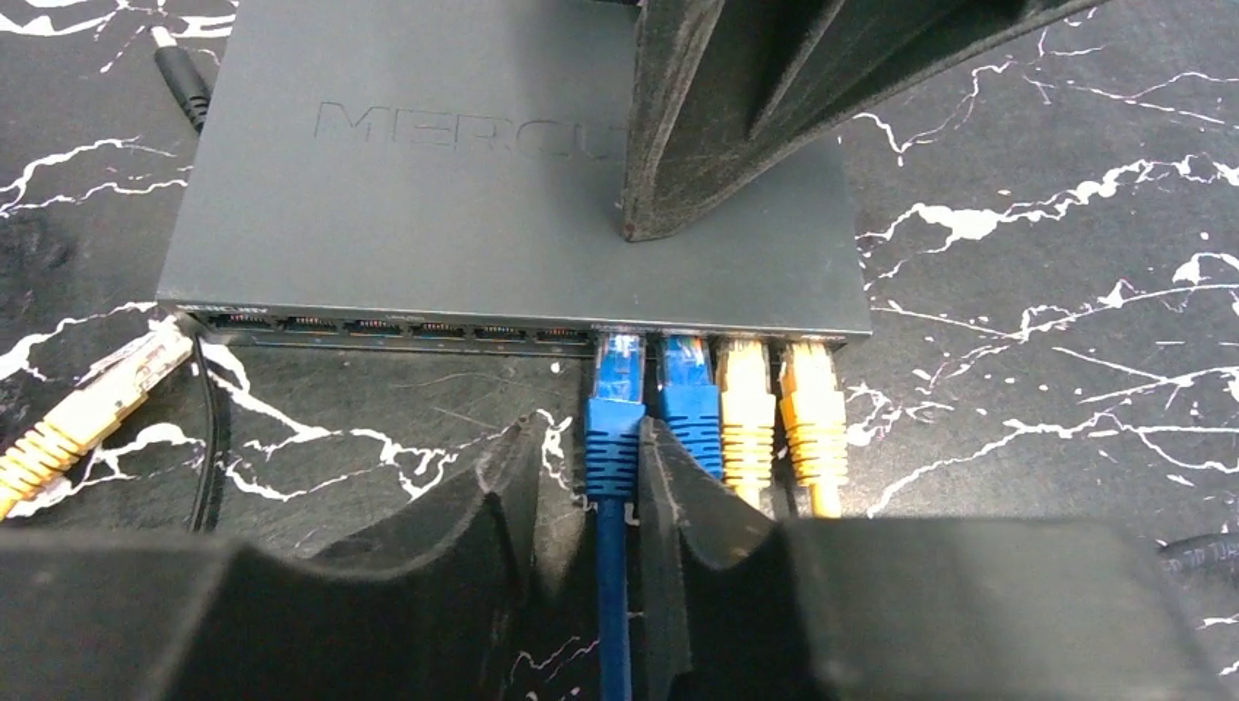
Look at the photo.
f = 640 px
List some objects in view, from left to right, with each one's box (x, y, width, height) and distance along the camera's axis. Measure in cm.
- yellow ethernet cable: [0, 318, 193, 200]; 13.2 cm
- black power cable: [150, 26, 60, 107]; 17.5 cm
- black network switch: [158, 0, 711, 355]; 14.7 cm
- black power cable: [187, 334, 32, 199]; 13.8 cm
- yellow ethernet cable: [716, 339, 61, 171]; 14.8 cm
- yellow ethernet cable: [780, 342, 67, 176]; 15.1 cm

